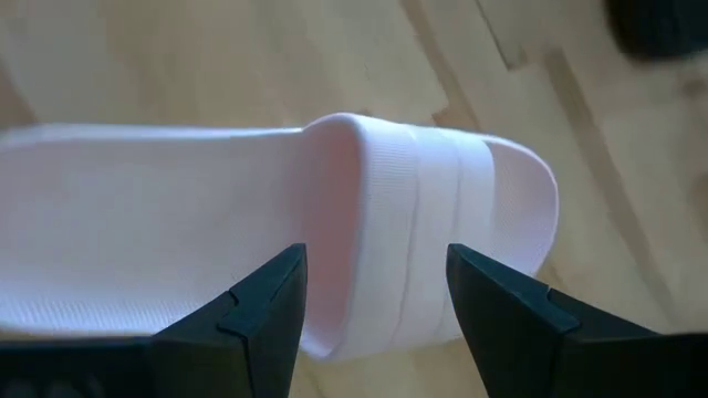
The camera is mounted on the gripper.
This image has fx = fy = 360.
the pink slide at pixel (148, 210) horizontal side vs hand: Left.
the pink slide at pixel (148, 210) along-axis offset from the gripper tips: 1.5 inches.
